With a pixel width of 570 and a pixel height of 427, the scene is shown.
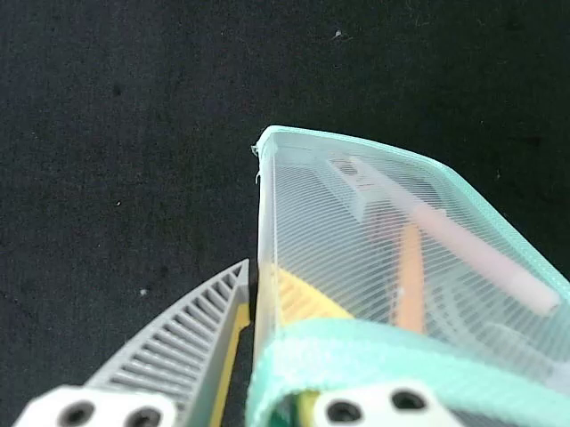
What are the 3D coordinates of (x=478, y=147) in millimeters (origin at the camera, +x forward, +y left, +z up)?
(196, -98, 29)

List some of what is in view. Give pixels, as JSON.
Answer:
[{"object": "pencil", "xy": [410, 277]}]

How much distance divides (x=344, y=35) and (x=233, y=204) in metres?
0.096

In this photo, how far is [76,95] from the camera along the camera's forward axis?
0.641 ft

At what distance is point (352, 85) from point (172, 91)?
0.282 feet

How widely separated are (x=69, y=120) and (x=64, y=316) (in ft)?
0.328

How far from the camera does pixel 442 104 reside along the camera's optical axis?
19.3cm

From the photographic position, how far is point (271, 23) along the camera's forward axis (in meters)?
0.190

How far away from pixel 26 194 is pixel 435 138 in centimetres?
20.2

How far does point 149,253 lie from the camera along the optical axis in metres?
0.205

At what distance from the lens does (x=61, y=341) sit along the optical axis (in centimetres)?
21.3

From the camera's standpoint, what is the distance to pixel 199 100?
19.5 centimetres

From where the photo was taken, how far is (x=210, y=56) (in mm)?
192

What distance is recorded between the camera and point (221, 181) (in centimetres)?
20.0

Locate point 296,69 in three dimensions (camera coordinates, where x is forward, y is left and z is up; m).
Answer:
(0.192, -0.010, 0.066)
